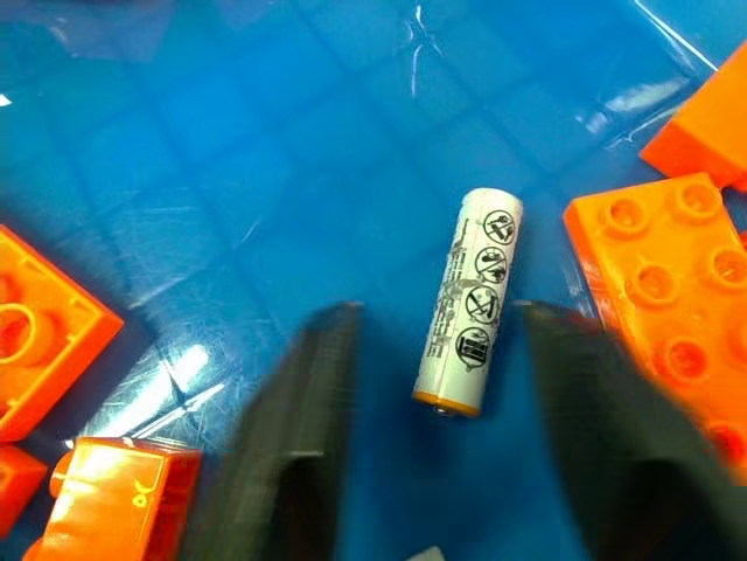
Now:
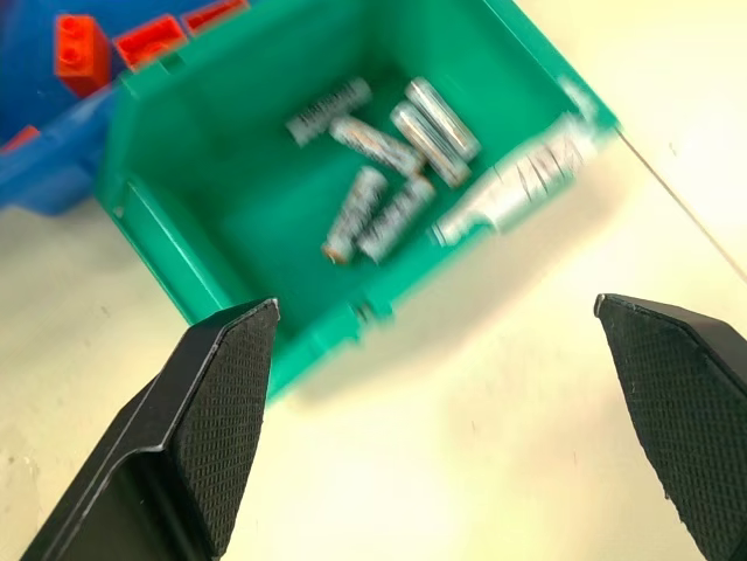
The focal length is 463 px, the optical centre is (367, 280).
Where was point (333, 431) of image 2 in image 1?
out of view
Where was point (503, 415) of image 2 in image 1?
out of view
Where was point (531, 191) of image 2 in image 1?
out of view
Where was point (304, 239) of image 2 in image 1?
out of view
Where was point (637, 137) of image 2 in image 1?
out of view
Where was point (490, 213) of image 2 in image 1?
out of view
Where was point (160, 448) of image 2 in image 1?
on the gripper
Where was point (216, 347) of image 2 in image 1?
on the gripper
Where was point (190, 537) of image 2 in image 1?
on the gripper
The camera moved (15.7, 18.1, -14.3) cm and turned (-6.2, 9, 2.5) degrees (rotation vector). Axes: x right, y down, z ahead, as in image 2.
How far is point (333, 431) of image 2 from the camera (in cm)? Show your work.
In image 1: out of view, so can't triangulate
Estimated depth ≈ 22.0 cm
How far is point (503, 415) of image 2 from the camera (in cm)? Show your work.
In image 1: out of view, so can't triangulate
Estimated depth ≈ 22.9 cm
